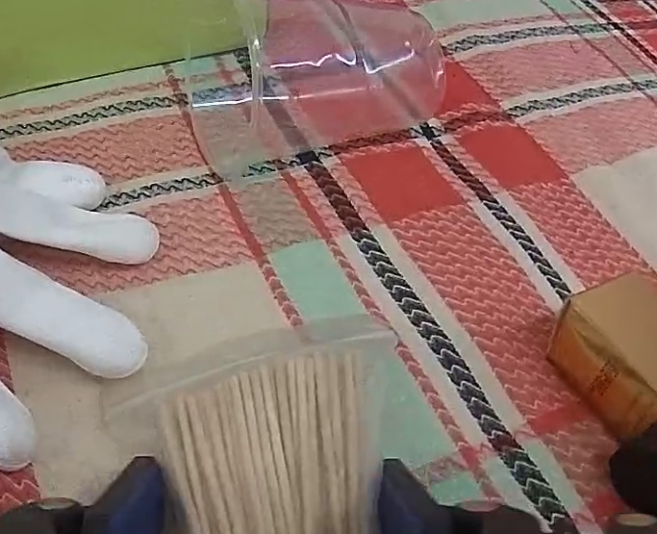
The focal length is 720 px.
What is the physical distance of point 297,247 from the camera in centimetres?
21.9

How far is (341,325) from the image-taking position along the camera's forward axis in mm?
198

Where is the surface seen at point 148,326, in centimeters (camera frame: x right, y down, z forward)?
(-4.9, 1.6, 19.2)

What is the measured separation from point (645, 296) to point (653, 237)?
0.206ft

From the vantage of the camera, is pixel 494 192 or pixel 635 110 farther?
pixel 635 110

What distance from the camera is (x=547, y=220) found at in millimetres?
241

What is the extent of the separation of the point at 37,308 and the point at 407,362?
0.099 meters

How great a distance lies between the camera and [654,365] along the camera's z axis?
17.0cm

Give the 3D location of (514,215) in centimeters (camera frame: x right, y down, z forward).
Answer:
(6.4, -1.8, 24.0)

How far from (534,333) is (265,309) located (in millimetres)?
79

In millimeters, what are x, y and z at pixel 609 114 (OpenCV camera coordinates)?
(123, -67, 290)

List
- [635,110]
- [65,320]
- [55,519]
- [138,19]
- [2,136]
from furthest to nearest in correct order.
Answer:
[635,110] → [138,19] → [2,136] → [65,320] → [55,519]

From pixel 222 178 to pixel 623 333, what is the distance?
0.138 metres

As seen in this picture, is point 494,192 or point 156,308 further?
point 494,192

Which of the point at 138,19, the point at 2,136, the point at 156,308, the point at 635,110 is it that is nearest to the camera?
the point at 156,308

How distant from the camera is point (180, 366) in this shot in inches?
7.17

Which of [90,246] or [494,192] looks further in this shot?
[494,192]

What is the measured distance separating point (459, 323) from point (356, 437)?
0.067 meters

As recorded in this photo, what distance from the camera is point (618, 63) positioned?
1.064 ft

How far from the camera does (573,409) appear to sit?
0.606ft

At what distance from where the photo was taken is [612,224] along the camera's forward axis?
0.243 m

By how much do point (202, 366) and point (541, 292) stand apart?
106 millimetres

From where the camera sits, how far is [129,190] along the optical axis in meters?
0.232
